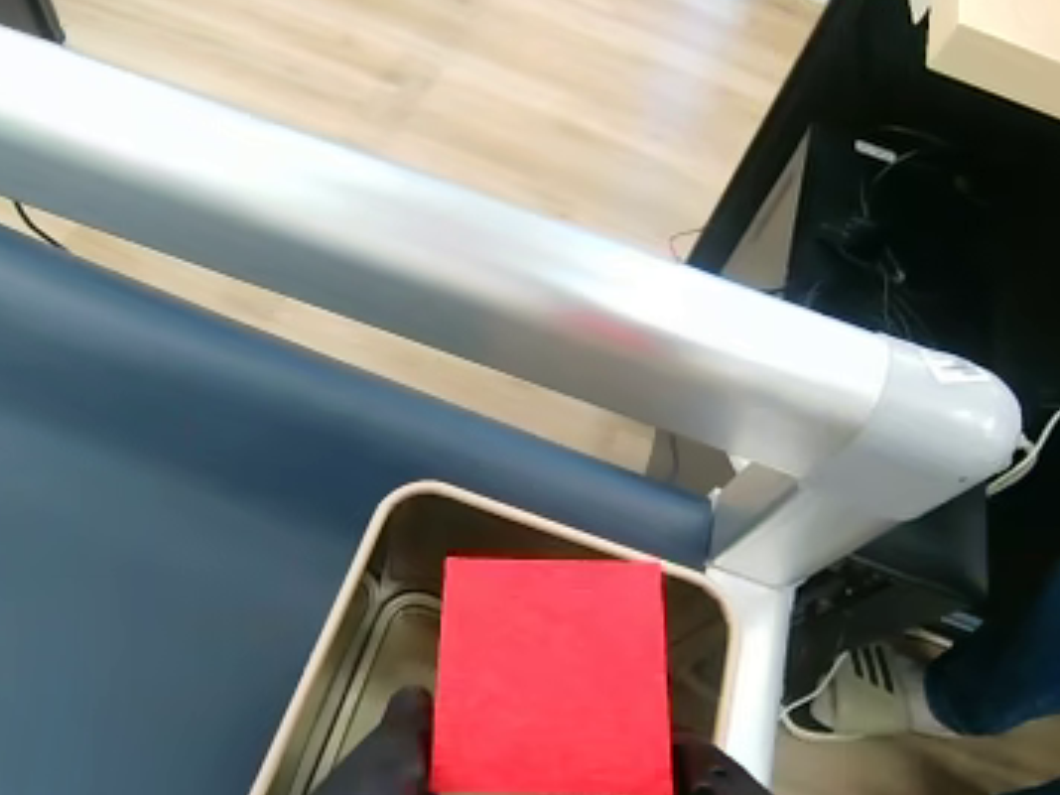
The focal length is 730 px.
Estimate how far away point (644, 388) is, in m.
0.183
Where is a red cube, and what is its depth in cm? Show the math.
Position in the image: (555, 671)
Endpoints: (436, 675), (668, 682)
Apparent size = sqrt((668 - 436)^2 + (682 - 675)^2) = 232 px
True size ≈ 3.8 cm
Distance = focal length * true size / apparent size = 730 * 3.8 / 232 = 12.0 cm
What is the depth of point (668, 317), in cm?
17.4
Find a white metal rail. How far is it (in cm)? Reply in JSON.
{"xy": [329, 218], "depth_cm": 17.2}
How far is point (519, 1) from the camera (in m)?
1.355
